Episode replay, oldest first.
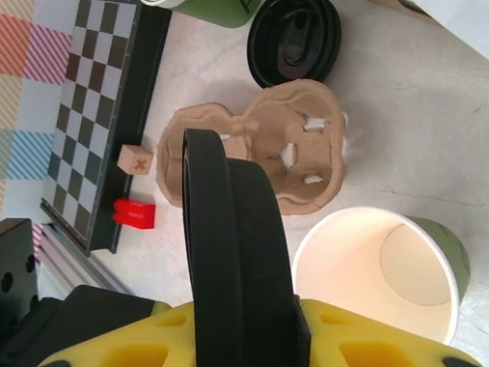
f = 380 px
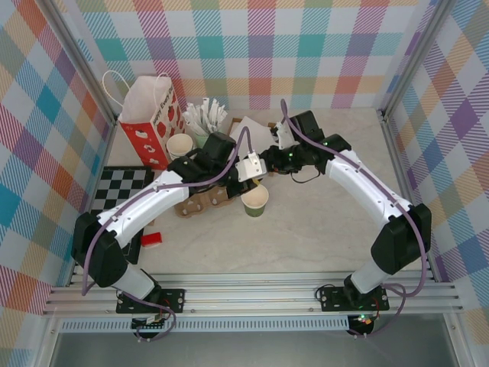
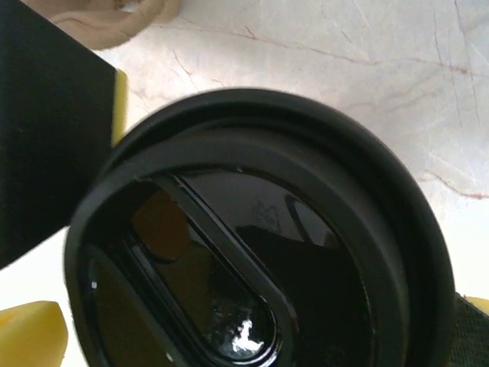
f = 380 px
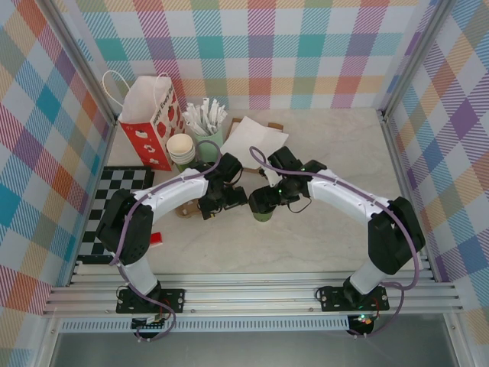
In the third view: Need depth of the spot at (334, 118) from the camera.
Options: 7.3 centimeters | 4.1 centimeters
7.3 centimeters
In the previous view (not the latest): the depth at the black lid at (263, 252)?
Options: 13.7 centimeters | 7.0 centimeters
7.0 centimeters
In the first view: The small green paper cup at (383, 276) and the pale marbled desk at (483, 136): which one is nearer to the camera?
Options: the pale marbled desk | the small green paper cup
the pale marbled desk
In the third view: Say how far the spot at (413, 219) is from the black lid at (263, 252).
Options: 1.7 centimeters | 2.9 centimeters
2.9 centimeters
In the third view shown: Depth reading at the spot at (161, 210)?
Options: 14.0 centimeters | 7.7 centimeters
7.7 centimeters
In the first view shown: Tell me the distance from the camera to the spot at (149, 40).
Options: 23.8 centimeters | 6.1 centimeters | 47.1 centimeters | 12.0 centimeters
47.1 centimeters
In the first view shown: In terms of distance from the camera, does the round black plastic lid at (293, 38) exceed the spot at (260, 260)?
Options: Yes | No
Yes
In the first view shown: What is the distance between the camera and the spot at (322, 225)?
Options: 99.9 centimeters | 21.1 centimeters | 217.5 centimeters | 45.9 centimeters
21.1 centimeters
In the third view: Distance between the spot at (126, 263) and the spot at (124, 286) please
0.5 centimeters
